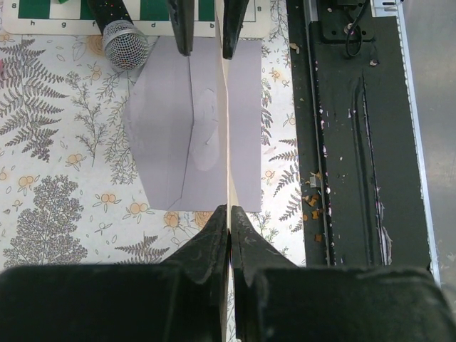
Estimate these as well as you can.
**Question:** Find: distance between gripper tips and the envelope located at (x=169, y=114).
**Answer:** Approx. 25.1 centimeters

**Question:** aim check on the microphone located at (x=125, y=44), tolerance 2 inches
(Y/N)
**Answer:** N

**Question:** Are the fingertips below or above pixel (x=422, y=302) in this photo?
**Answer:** Above

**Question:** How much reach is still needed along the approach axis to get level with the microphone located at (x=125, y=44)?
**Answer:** Approx. 24.2 centimeters

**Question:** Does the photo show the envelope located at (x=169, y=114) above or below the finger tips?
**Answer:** Above

